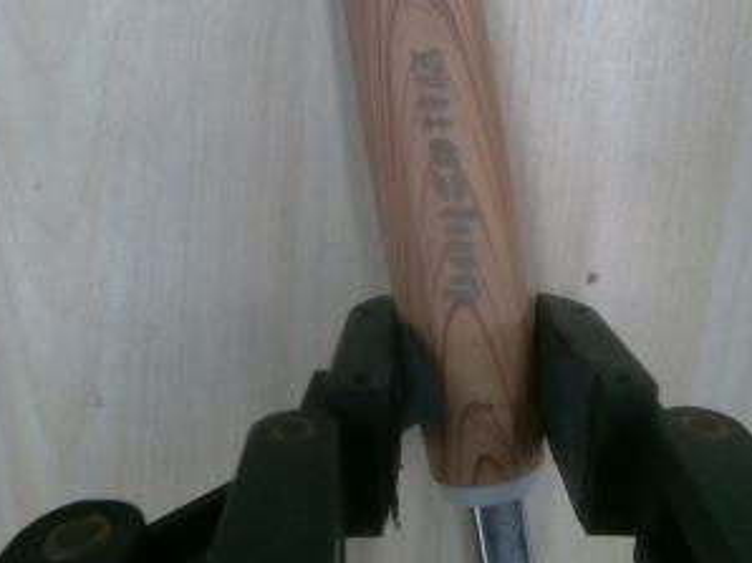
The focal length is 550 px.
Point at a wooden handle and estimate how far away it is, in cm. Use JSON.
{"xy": [420, 44], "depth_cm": 7.9}
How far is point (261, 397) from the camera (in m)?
0.118
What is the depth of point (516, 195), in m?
0.107
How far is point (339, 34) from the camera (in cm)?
10.3
